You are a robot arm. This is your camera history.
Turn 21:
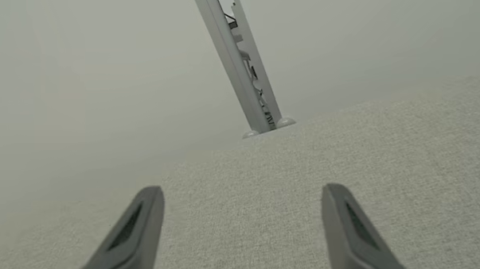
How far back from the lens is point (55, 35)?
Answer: roughly 672 mm
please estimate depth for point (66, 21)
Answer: roughly 660 mm
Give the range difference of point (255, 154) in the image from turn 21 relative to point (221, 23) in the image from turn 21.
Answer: roughly -235 mm
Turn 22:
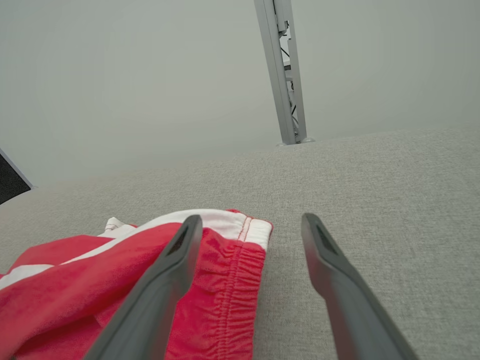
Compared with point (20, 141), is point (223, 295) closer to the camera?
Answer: yes
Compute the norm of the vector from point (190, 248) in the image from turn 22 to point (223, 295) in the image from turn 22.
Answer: roughly 47 mm
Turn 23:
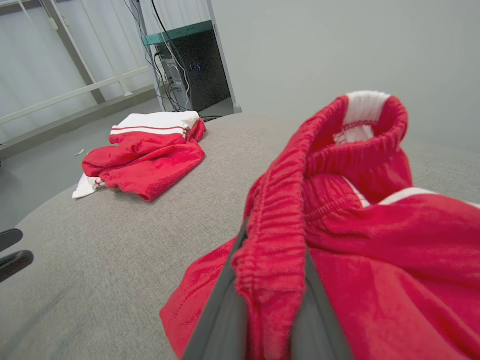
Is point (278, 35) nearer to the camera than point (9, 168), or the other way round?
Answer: point (278, 35)
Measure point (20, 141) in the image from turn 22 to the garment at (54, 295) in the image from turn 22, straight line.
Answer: roughly 932 mm
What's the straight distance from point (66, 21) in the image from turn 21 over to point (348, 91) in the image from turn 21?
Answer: roughly 504 mm
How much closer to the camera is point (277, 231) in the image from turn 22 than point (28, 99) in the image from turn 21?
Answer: 530 mm
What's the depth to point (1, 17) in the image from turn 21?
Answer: roughly 660 mm
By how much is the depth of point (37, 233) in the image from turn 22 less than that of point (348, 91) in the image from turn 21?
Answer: 386 mm
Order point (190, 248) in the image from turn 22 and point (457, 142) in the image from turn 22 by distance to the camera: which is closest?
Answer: point (190, 248) in the image from turn 22
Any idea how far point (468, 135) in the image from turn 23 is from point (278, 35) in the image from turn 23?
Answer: roughly 501 mm
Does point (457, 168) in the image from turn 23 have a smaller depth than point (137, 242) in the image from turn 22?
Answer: no
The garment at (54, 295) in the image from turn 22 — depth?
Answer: roughly 138 mm
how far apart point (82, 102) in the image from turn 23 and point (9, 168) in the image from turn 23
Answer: roughly 623 mm
